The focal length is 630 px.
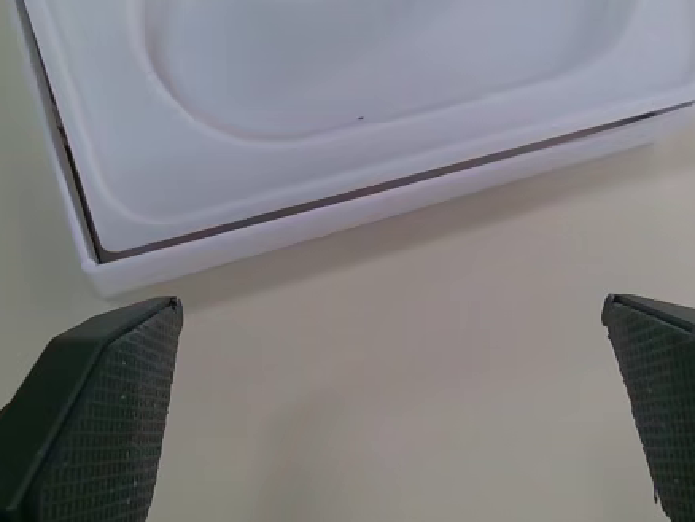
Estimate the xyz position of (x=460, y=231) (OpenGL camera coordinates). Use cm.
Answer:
(3.2, 0.8, -17.7)

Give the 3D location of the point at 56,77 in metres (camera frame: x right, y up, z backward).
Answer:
(-0.062, 0.039, -0.133)

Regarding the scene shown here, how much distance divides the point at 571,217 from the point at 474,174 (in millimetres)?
42

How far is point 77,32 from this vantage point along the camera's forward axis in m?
0.136

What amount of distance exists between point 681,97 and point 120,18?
0.149 metres

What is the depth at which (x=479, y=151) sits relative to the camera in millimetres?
155

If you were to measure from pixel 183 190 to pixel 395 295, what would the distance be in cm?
6.3

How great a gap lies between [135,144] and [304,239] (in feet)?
0.151

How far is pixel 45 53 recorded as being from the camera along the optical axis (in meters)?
0.134

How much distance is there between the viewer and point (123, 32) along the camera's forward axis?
139 millimetres

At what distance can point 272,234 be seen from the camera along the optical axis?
0.483 ft

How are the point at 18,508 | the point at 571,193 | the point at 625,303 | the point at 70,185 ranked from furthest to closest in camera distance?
the point at 571,193 → the point at 70,185 → the point at 625,303 → the point at 18,508

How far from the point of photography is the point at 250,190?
13.8 centimetres

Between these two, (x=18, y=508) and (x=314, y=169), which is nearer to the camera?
(x=18, y=508)

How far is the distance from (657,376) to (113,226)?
0.342 ft

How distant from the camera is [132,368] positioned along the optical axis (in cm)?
7.9

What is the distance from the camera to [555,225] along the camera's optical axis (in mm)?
184

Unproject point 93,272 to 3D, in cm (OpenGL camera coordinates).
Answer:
(-5.3, -0.3, -13.1)

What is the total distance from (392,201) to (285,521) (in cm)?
7.8

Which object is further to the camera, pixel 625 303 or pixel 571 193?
pixel 571 193

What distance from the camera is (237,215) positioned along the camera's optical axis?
136 millimetres

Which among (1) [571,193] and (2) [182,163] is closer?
(2) [182,163]

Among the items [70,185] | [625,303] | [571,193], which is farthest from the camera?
[571,193]
